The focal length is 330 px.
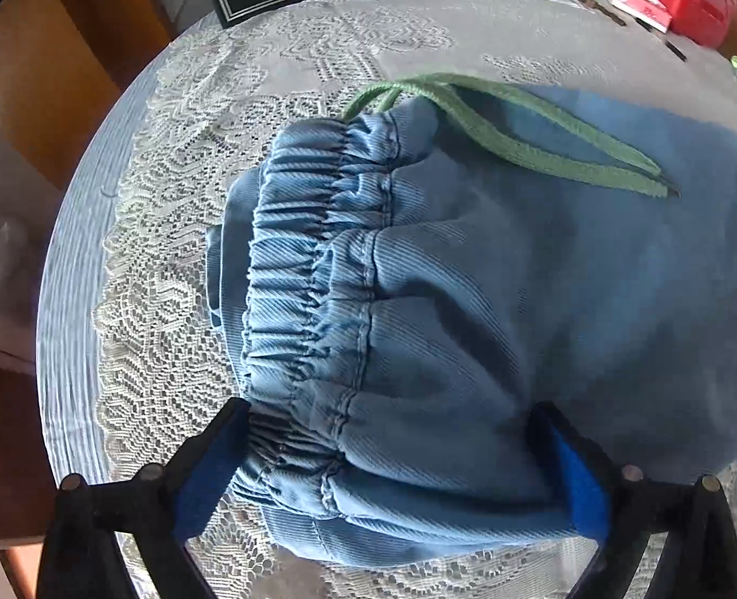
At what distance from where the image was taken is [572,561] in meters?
0.091

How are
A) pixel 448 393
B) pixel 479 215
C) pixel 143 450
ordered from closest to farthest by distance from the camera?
1. pixel 448 393
2. pixel 479 215
3. pixel 143 450

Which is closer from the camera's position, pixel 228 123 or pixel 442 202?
pixel 442 202

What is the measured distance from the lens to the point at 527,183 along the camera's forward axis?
136 millimetres

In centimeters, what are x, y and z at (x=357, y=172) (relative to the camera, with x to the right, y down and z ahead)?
(-0.4, -4.3, 10.7)

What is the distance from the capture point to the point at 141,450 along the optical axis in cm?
13.1

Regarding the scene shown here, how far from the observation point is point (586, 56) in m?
0.202

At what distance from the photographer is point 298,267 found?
0.102 m

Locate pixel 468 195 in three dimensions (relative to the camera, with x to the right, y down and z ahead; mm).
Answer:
(36, -38, 114)

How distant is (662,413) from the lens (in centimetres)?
9.7

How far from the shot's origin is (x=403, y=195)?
10.3 cm

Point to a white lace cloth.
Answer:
[185,202]

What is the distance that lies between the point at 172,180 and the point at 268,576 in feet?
0.785

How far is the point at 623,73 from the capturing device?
0.633 feet

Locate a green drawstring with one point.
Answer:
[520, 153]

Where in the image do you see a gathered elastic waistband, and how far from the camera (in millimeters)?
[309,278], 100 millimeters

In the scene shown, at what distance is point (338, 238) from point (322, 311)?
22 mm

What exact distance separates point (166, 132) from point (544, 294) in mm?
292

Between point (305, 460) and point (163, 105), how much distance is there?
330 millimetres

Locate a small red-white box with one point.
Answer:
[636, 0]

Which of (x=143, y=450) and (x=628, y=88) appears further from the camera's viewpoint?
(x=628, y=88)
